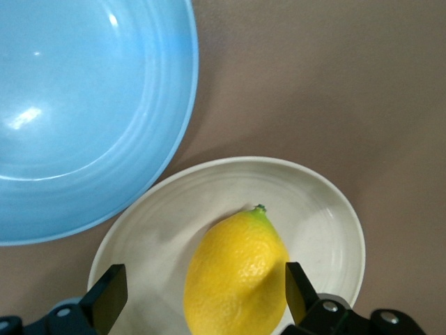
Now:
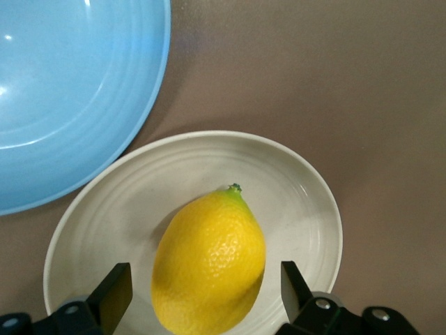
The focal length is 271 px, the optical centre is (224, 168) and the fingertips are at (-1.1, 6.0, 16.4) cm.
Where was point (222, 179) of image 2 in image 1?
[247, 197]
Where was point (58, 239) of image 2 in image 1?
[100, 259]
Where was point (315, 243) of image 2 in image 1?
[337, 256]
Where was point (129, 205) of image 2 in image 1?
[160, 224]
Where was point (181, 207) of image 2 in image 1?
[208, 225]
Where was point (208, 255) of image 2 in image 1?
[238, 276]
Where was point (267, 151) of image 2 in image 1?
[290, 172]
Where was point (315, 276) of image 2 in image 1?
[338, 287]
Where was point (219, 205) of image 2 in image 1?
[247, 227]
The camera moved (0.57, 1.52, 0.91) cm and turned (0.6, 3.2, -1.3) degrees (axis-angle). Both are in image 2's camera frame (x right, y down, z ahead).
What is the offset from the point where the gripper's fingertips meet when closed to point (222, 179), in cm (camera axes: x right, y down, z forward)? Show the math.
Same point in image 1: (247, 197)
Lens distortion: small
Corrected for the turn = (247, 197) rotated by (-0.6, -3.2, 1.3) degrees = (231, 200)
Parallax in y = 200 - 179 = 21 px
Pixels from centre = 200 - 168 = 32 px
Depth = (focal length * move down - pixels from centre * move ahead) / parallax = (271 * 1.52 - 32 * 0.91) / 21 = (411.92 - 29.12) / 21 = 382.8 / 21 = 18.2 cm
Right of the camera = (x - centre x) * depth / focal length = (222 - 224) * 18.2 / 271 = -0.1 cm
Down from the camera = (y - centre y) * depth / focal length = (179 - 168) * 18.2 / 271 = 0.7 cm
From the fingertips = (right, down, depth) - fingertips = (-0.1, 0.7, 18.2) - (-1.1, 6.0, 16.4) = (1.0, -5.3, 1.8) cm
Is that point where the fingertips would close? no
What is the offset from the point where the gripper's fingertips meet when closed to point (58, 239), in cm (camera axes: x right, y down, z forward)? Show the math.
Same point in image 1: (100, 259)
Lens distortion: small
Corrected for the turn = (100, 259) rotated by (-0.6, -3.2, 1.3) degrees = (79, 262)
Parallax in y = 262 - 239 = 23 px
Pixels from centre = 262 - 168 = 94 px
Depth = (focal length * move down - pixels from centre * move ahead) / parallax = (271 * 1.52 - 94 * 0.91) / 23 = (411.92 - 85.54) / 23 = 326.38 / 23 = 14.2 cm
Right of the camera = (x - centre x) * depth / focal length = (58 - 224) * 14.2 / 271 = -8.7 cm
Down from the camera = (y - centre y) * depth / focal length = (239 - 168) * 14.2 / 271 = 3.7 cm
From the fingertips = (right, down, depth) - fingertips = (-8.7, 3.7, 14.2) - (-1.1, 6.0, 16.4) = (-7.6, -2.3, -2.2) cm
Is that point where the fingertips would close? no
